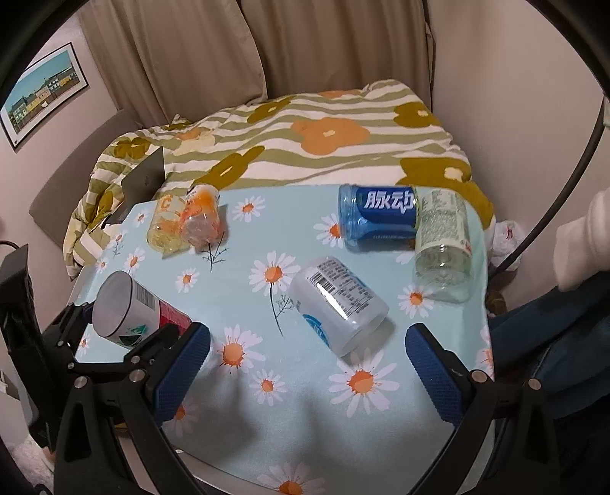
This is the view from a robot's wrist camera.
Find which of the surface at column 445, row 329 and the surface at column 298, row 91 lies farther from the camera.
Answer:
The surface at column 298, row 91
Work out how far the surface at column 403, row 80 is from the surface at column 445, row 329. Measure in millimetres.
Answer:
1470 mm
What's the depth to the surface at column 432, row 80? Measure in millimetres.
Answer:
879 mm
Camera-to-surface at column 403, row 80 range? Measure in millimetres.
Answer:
1003 mm
